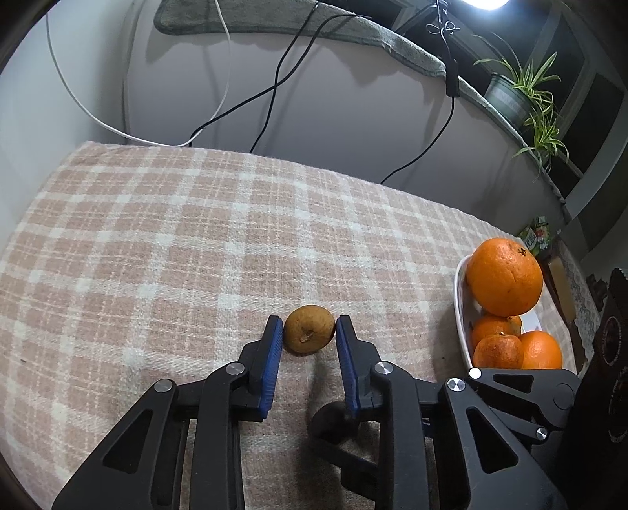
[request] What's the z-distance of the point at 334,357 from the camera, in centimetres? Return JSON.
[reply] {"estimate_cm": 13.1}
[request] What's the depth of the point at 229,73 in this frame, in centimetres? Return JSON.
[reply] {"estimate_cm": 24.9}
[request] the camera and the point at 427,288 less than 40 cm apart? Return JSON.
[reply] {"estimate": true}
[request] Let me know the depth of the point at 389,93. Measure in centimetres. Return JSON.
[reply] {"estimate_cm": 30.2}
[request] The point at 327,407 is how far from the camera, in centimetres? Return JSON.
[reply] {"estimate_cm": 10.6}
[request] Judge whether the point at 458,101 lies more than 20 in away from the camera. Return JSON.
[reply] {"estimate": false}
